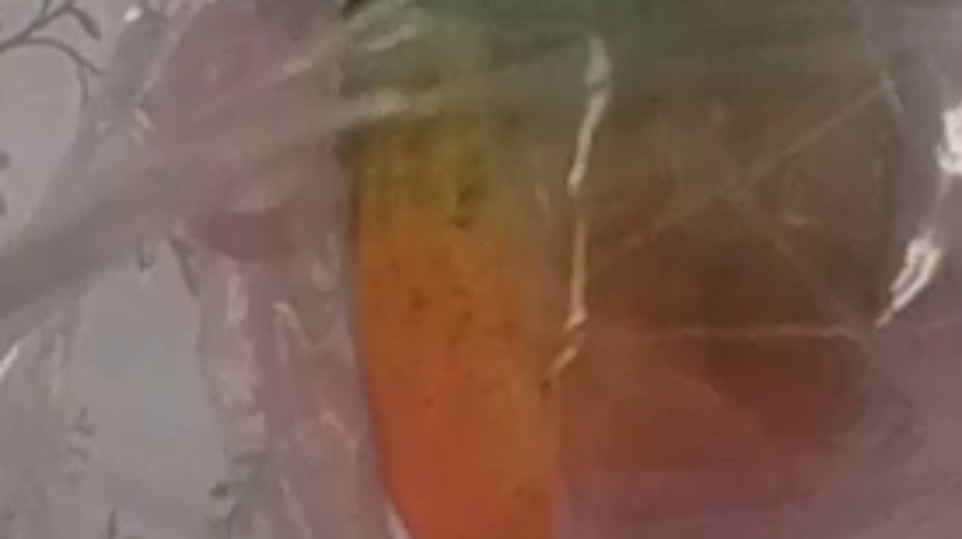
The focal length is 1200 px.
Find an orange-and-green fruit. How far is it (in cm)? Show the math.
Pixel: (627, 215)
Opposite edges: (383, 82), (890, 82)
Size in pixels = 890 - 383 = 507 px
Actual size ≈ 6.3 cm
Distance = focal length · actual size / size in pixels = 1200 · 6.3 / 507 = 14.9 cm
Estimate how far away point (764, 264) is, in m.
0.139
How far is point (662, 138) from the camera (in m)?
0.140
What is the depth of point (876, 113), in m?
0.142
